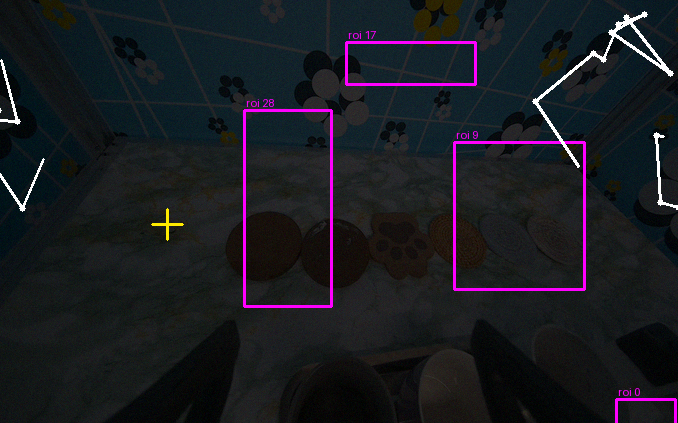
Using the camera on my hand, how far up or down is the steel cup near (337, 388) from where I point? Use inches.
Down: 8.3 inches
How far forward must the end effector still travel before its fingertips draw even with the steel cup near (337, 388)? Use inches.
3.3 inches
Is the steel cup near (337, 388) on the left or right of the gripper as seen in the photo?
Left
